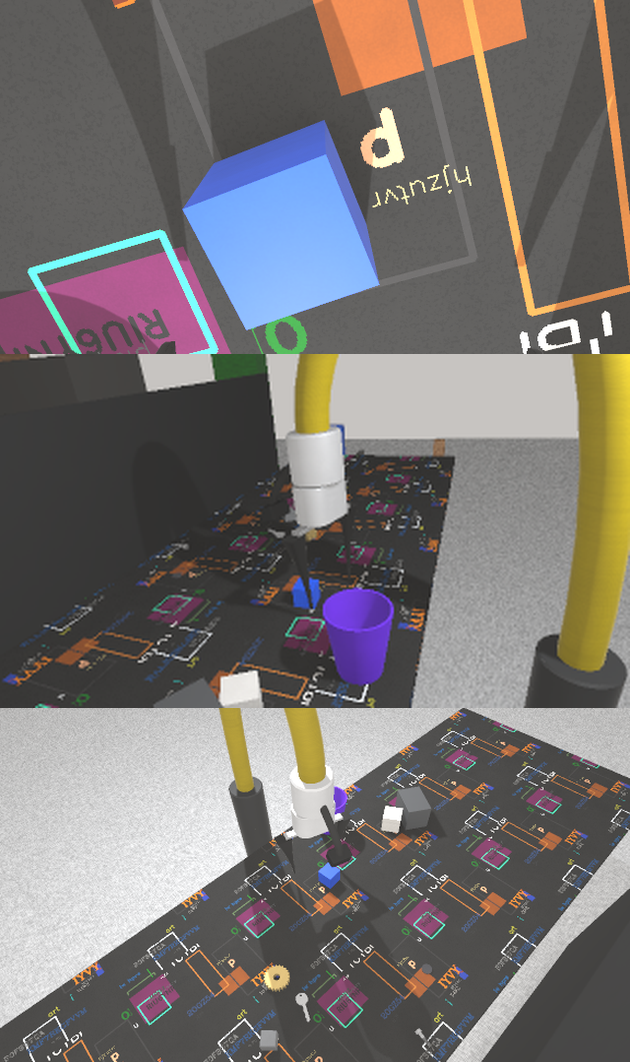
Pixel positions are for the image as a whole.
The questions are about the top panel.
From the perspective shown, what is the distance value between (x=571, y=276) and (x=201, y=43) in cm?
12.8

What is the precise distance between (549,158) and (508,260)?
0.033 meters

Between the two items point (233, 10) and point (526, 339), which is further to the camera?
point (526, 339)

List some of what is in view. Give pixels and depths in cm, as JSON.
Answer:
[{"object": "block", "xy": [282, 227], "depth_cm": 10.9}]

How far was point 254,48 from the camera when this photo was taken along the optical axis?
129 millimetres

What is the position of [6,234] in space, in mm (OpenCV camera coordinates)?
(-92, 17, 147)

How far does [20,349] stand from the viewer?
0.526ft

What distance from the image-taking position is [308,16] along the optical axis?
12.6 centimetres

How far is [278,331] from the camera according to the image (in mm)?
157

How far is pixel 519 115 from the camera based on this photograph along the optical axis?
134 millimetres

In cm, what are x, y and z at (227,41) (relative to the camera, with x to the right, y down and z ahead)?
(-2.3, -3.6, 12.8)

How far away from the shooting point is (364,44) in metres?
0.128

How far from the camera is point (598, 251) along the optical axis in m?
0.147

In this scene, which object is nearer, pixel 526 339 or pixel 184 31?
pixel 184 31

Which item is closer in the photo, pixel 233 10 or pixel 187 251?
pixel 233 10

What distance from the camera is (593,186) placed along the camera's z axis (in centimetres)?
14.0
